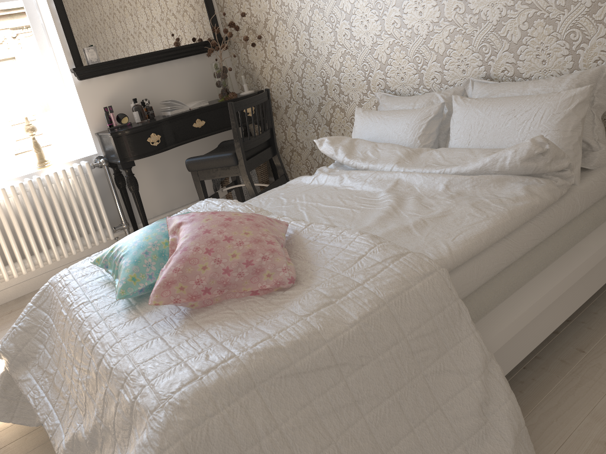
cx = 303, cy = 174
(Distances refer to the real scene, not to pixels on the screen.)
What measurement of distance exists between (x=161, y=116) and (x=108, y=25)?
26.6 inches

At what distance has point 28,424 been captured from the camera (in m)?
1.69

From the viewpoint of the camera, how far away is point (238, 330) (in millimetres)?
1123

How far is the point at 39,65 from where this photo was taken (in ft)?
11.1

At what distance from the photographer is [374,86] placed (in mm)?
2790

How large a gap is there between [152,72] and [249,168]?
116 cm

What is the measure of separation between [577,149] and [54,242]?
2.95 metres

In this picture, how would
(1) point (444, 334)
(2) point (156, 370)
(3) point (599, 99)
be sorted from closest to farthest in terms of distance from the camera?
(2) point (156, 370)
(1) point (444, 334)
(3) point (599, 99)

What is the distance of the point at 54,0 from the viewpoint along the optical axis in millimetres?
3164

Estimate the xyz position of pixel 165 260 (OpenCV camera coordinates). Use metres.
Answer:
(-0.38, 0.24, 1.46)

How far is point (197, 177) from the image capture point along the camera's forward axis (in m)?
3.02

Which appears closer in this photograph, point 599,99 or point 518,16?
point 599,99

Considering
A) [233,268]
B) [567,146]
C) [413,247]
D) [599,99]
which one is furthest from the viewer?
[599,99]

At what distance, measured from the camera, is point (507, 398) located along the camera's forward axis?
1143mm

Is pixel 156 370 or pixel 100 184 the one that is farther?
pixel 100 184

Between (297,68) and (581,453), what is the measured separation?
8.33 ft

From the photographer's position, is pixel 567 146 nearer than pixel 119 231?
Yes

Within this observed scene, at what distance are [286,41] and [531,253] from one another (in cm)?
220

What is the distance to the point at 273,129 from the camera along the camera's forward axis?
3.19 m

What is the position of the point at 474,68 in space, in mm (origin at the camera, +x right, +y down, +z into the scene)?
(746, -461, 2266)

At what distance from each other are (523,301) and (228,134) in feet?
9.39

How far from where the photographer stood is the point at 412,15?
2.44 metres

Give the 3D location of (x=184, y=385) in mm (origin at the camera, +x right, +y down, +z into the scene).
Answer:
(-219, 391, 969)
